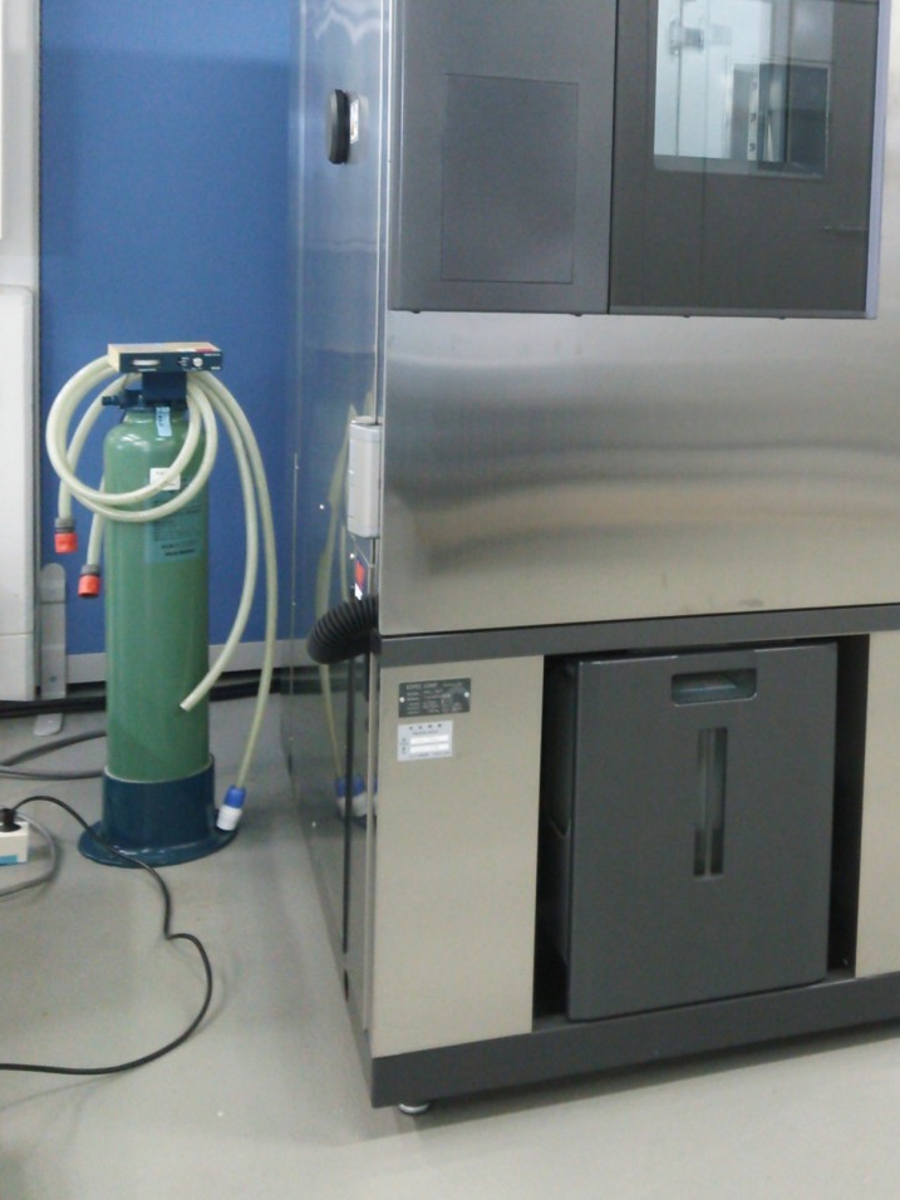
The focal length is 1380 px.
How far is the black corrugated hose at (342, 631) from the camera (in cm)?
164.6
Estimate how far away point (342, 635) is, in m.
1.608
